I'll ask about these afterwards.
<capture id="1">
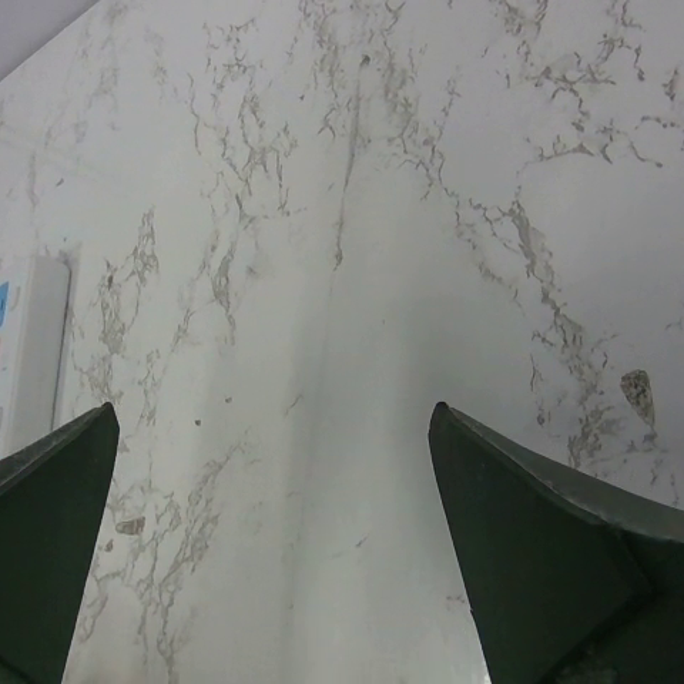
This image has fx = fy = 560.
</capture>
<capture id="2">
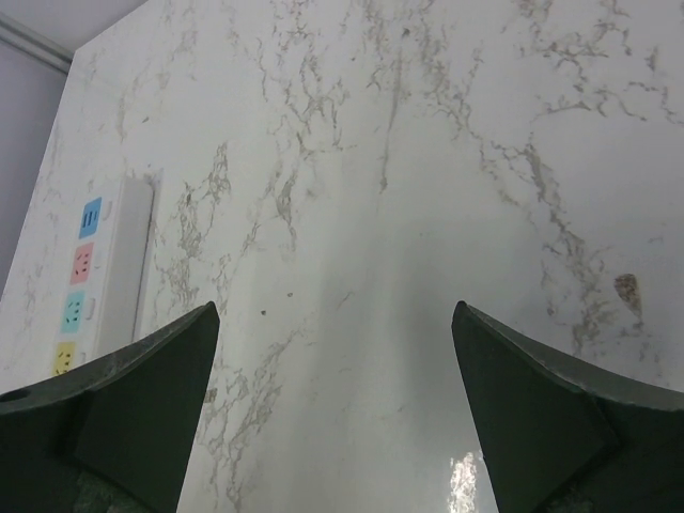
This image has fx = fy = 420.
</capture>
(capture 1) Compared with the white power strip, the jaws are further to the right in the image.
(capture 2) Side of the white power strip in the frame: left.
